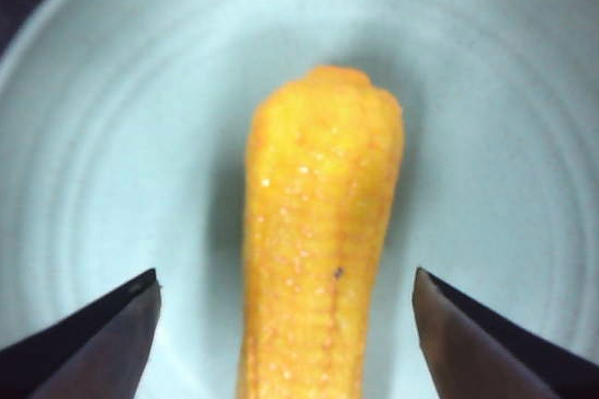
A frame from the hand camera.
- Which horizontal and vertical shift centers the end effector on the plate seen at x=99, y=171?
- Left by 5.9 centimeters, then up by 2.1 centimeters
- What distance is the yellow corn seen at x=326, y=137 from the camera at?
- Around 11.7 centimeters
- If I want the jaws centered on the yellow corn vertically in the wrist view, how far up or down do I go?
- Up by 4.1 centimeters
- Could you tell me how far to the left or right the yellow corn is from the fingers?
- Right by 0.9 centimeters
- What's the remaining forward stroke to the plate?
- Around 3.1 centimeters
